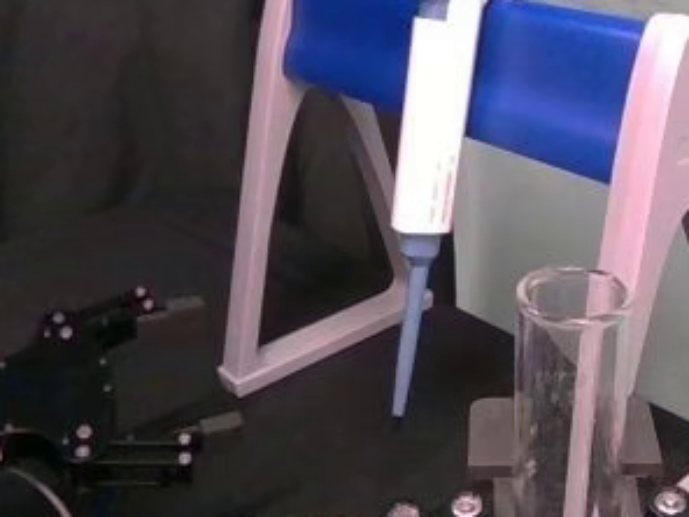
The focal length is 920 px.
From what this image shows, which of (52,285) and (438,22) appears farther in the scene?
(52,285)

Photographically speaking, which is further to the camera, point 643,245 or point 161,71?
point 161,71

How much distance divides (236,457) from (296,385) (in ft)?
0.241

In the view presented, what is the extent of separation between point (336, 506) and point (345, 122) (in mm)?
240

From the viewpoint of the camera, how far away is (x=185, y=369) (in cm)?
66.2

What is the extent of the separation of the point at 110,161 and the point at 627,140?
0.639 m

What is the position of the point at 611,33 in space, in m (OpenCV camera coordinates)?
(0.111, -0.093, 0.365)

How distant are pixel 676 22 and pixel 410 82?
0.126m

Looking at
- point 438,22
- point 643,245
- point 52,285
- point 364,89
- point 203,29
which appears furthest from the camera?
point 203,29

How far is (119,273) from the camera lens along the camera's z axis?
2.591ft

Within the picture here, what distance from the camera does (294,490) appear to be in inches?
21.79

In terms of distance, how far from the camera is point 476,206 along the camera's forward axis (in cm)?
109.3

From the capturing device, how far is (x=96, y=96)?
863mm

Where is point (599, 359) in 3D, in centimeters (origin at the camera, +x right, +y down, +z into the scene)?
(3.9, 1.5, 13.7)

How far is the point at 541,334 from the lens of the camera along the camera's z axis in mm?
139

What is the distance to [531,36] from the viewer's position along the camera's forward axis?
0.399 meters

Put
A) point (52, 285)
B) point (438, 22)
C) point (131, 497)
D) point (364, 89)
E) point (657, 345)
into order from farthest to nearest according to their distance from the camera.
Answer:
point (657, 345)
point (52, 285)
point (131, 497)
point (364, 89)
point (438, 22)

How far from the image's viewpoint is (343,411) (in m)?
0.608

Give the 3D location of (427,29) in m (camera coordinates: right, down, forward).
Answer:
(0.037, -0.103, 0.404)

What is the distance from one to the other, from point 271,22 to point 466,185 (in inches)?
22.53

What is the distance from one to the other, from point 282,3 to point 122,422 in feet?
0.924

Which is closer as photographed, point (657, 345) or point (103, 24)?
point (103, 24)

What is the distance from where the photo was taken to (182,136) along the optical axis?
3.037ft
